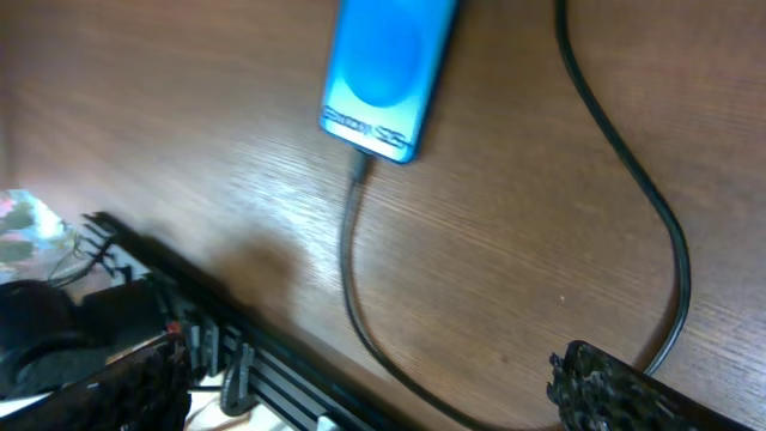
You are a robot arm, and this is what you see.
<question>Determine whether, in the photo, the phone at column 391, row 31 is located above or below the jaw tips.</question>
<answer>Above.</answer>
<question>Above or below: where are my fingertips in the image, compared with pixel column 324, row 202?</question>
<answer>Below.</answer>
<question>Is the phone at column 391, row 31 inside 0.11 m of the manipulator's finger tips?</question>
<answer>No.</answer>
